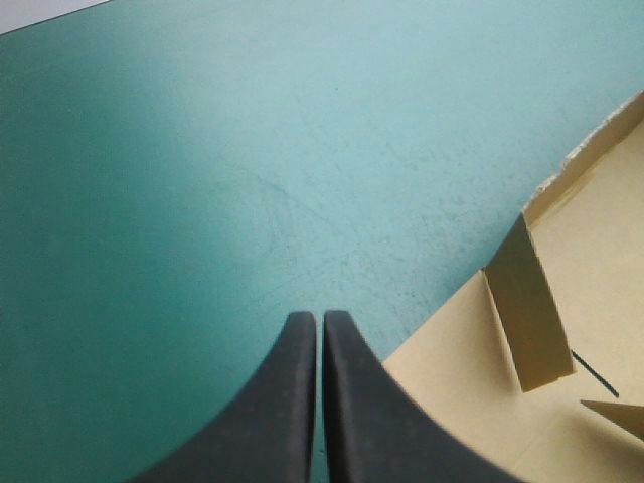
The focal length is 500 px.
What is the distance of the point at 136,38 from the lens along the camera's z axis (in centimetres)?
41.7

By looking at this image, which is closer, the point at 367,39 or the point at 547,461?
the point at 547,461

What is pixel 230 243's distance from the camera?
0.343 metres

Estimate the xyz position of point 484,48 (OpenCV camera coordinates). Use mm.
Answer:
(139, -141, 419)

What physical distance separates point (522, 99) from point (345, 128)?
0.144 meters

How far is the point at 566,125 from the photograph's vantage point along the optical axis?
0.388m

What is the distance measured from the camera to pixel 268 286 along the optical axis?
0.332 meters

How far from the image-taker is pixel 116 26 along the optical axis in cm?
42.3

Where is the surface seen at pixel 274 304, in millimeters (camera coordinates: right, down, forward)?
(-29, 58, 327)

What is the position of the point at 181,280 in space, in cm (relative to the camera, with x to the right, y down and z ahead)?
(-9.1, 4.2, 33.2)

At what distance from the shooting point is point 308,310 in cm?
32.6

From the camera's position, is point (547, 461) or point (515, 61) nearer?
point (547, 461)

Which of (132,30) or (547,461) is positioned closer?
(547,461)

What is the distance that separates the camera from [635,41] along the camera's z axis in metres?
0.417

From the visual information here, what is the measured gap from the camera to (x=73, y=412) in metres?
0.298

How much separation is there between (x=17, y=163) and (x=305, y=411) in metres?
0.369

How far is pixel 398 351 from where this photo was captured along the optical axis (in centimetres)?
31.8

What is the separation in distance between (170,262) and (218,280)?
3.5 centimetres

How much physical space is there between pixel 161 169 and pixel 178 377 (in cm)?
14.9

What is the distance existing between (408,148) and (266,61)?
5.38 inches

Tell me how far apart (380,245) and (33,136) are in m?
0.271
